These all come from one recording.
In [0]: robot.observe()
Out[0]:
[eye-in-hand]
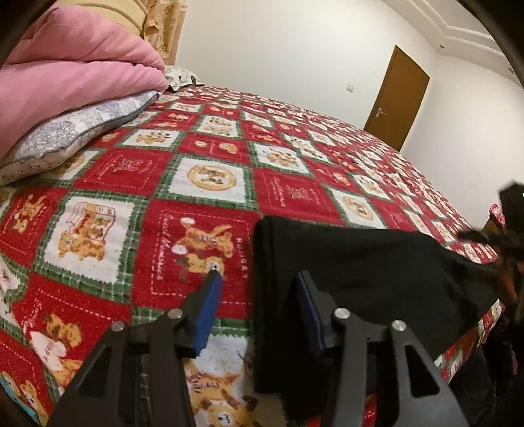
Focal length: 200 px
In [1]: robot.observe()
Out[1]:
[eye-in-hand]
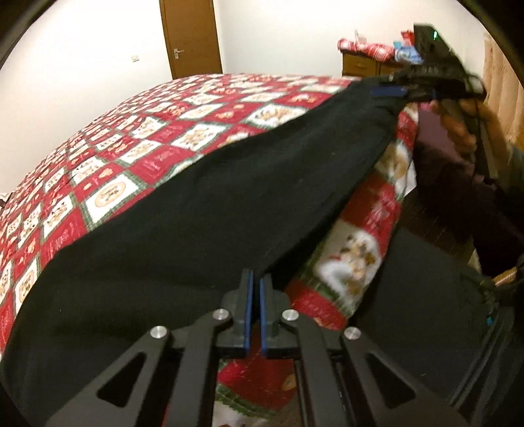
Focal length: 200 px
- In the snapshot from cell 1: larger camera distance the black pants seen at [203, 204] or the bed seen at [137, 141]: The bed
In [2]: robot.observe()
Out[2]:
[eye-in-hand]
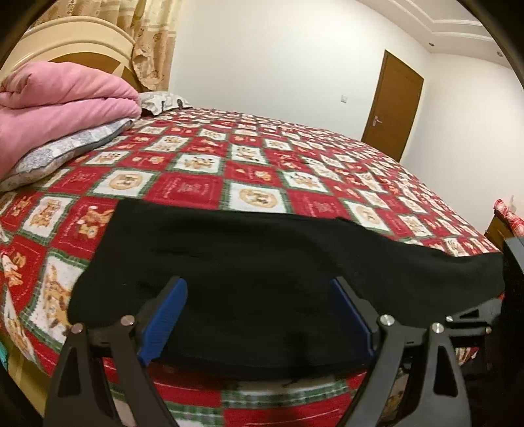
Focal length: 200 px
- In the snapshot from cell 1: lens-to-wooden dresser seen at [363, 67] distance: 104.6 centimetres
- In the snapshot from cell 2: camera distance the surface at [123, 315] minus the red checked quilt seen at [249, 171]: -25.3 centimetres
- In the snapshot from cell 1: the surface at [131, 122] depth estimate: 48.7 centimetres
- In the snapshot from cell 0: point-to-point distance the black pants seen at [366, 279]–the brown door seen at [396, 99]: 322.3 centimetres
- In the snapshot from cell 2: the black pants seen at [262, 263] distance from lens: 16.0 centimetres
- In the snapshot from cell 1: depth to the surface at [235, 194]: 17.7 centimetres
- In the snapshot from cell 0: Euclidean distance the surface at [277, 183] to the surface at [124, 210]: 16.5 centimetres
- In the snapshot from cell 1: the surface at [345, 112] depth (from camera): 24.5 centimetres
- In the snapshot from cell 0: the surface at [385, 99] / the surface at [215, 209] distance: 308.6 centimetres
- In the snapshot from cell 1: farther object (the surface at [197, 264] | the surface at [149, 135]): The surface at [149, 135]
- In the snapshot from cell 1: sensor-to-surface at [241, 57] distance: 214.5 centimetres
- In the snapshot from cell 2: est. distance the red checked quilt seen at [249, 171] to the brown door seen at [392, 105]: 303.7 centimetres
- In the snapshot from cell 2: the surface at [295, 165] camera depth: 44.5 centimetres
